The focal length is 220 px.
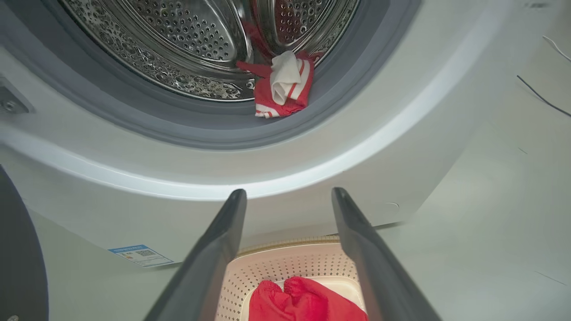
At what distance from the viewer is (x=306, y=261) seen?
350 mm

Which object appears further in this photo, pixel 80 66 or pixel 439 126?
pixel 439 126

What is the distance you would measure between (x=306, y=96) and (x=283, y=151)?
0.241ft

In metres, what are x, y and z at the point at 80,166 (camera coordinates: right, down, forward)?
(-0.234, -0.006, 0.236)

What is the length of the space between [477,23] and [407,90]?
74mm

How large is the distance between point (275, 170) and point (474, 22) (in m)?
0.25

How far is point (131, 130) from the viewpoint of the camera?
0.23 meters

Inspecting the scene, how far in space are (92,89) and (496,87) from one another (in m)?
0.41

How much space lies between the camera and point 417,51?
194 millimetres

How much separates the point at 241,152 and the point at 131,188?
0.470 ft

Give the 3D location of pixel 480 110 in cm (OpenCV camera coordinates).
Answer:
(23.1, -7.4, 24.7)

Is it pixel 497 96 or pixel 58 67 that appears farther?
pixel 497 96

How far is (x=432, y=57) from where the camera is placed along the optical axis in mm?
195

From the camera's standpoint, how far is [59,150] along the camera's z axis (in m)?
0.22

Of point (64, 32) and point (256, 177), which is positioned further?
point (256, 177)

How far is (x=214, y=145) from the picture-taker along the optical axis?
0.26 m

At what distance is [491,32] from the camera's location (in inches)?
7.08

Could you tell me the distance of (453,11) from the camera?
0.17 m

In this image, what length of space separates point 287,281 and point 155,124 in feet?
0.98

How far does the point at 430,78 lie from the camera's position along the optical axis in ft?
0.69

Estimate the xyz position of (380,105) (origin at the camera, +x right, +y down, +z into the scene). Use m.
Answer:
(0.101, -0.071, 0.229)
